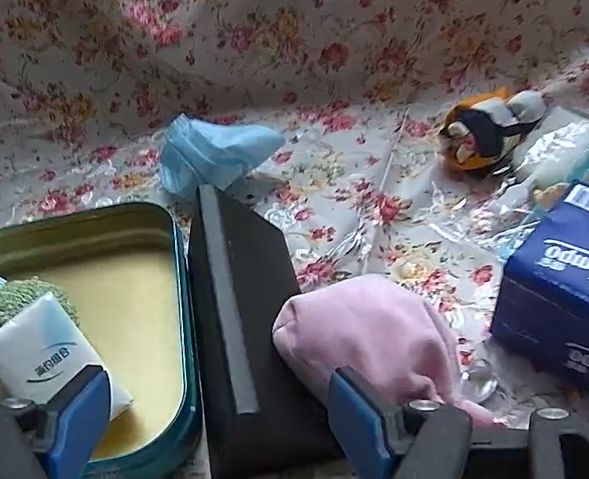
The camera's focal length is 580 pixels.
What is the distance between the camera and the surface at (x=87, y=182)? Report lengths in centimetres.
Around 47.9 cm.

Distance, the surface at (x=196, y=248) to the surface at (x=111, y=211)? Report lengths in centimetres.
About 10.1 cm, straight-line.

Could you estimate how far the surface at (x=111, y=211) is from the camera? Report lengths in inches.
Approximately 15.6 in.

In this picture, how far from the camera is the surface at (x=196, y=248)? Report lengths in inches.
Around 12.9 in.

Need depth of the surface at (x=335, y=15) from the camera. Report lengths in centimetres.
Close to 49.2 cm.

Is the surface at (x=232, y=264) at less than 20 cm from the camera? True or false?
False

